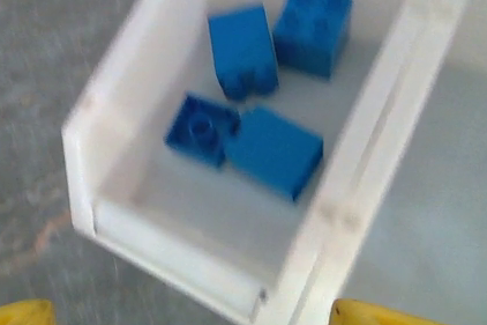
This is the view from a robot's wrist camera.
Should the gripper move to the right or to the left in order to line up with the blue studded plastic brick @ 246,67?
right
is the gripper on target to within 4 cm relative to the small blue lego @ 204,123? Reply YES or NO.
YES
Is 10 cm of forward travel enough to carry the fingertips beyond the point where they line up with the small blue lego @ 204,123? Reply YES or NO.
NO
